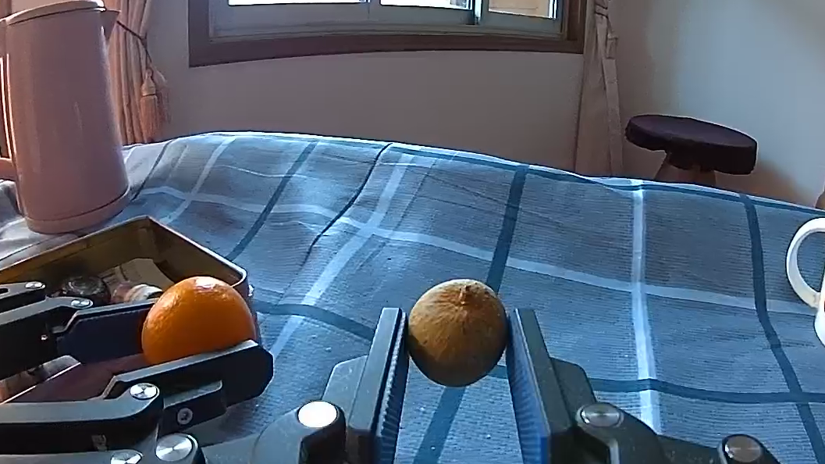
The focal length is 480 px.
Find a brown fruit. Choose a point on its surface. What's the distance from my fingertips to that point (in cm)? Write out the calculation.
Where the fingertips would meet: pixel (456, 330), depth: about 12.9 cm
Brown fruit: pixel (456, 343), depth: about 10.5 cm
Ahead = object depth - fingertip depth = 10.5 - 12.9 = -2.4 cm
Right of the fingertips: about 0.0 cm
Down from the fingertips: about -0.4 cm
Total distance = sqrt(ahead^2 + right^2 + down^2) = sqrt((-2.4)^2 + 0.0^2 + (-0.4)^2) = 2.4 cm
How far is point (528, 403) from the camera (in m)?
0.083
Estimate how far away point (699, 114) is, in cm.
216.5
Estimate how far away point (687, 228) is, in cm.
34.8
